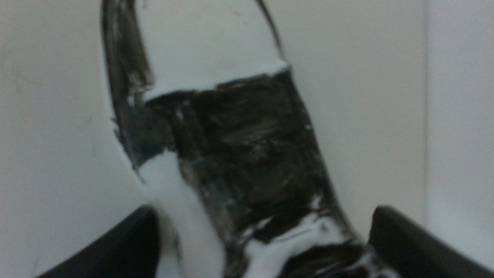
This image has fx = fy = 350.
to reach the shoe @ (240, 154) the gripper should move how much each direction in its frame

Left by 0.3 inches, then up by 1.6 inches, then back by 1.2 inches

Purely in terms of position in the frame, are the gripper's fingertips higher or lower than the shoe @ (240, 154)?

Lower

